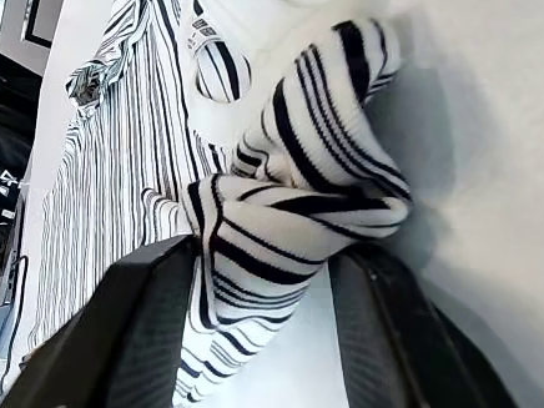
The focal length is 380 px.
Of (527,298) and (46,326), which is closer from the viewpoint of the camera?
(527,298)

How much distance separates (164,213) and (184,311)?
0.09m

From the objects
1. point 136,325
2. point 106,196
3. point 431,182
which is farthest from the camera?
point 106,196

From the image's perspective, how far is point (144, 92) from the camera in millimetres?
241

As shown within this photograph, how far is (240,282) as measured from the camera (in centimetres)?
8.7

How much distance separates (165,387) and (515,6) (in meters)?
0.10

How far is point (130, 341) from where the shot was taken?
61 millimetres

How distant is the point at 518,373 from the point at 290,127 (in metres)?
0.06

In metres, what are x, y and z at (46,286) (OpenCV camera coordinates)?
(-0.224, 0.082, 0.374)

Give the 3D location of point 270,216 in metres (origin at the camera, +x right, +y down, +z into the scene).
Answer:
(0.000, 0.003, 0.080)

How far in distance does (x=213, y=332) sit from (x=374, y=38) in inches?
3.16

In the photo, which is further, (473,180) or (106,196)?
(106,196)

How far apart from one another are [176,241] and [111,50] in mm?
277

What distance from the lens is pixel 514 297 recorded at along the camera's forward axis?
0.228 ft

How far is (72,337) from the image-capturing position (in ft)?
0.20

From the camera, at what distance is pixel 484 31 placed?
82mm

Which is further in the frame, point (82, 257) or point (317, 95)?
point (82, 257)

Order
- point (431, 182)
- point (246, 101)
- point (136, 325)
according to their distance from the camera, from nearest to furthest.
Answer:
point (136, 325) < point (431, 182) < point (246, 101)

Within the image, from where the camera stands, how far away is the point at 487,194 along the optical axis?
76mm

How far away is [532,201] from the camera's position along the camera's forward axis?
0.231 feet

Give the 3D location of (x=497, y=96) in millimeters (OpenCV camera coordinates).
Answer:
(45, -22, 78)

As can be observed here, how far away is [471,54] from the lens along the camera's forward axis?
0.08m

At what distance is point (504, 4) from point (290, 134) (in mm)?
51
